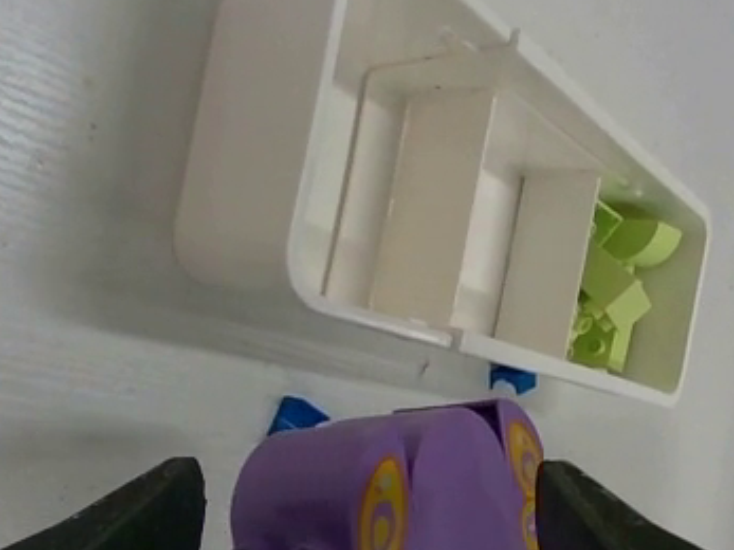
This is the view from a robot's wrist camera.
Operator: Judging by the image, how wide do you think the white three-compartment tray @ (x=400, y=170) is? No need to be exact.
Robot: 4 in.
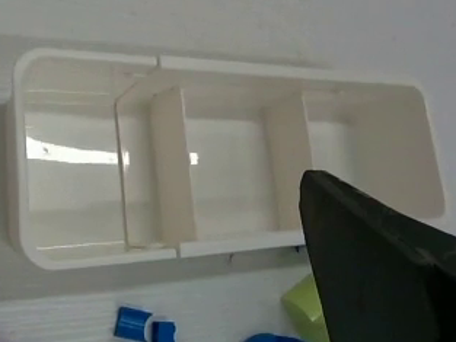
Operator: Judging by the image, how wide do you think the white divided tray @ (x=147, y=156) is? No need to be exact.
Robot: 4 in.
